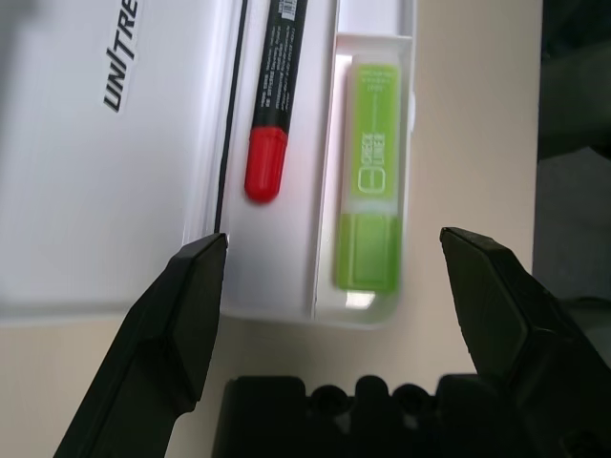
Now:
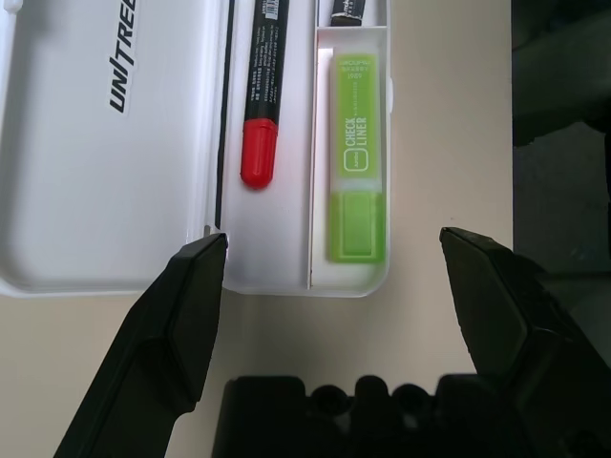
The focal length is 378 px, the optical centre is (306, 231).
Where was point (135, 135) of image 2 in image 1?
[130, 137]
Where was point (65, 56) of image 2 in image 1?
[55, 44]
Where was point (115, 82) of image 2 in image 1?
[111, 77]
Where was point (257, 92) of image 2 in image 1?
[268, 97]
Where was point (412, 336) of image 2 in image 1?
[421, 374]
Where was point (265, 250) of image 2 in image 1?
[267, 271]
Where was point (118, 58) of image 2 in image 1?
[117, 51]
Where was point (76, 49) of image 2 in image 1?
[69, 36]
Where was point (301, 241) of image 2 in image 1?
[306, 264]
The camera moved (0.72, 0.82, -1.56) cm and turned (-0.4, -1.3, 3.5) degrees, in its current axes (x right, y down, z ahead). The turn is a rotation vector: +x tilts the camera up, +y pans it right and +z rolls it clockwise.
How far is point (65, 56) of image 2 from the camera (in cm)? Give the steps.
Match in image 1: (55, 44)
Lens distortion: small
With the camera's turn undone = (55, 44) rotated by (0.4, 1.3, -3.5) degrees = (56, 59)
Parallax in x = 56 - 65 = -9 px, too small to triangulate
Depth ≈ 12.7 cm
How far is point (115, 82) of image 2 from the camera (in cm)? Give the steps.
Match in image 1: (111, 77)
Lens distortion: small
With the camera's turn undone = (111, 77) rotated by (0.4, 1.3, -3.5) degrees = (112, 88)
Parallax in y = 88 - 82 = 6 px, too small to triangulate
Depth ≈ 14.4 cm
